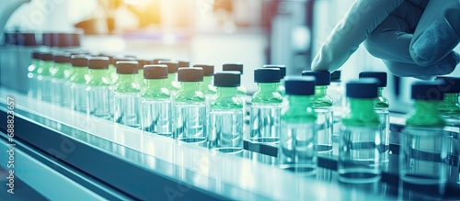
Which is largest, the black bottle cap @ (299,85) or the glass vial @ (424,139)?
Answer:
glass vial
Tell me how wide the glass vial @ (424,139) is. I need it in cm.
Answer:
2.6
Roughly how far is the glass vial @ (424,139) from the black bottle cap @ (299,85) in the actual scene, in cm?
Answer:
8.1
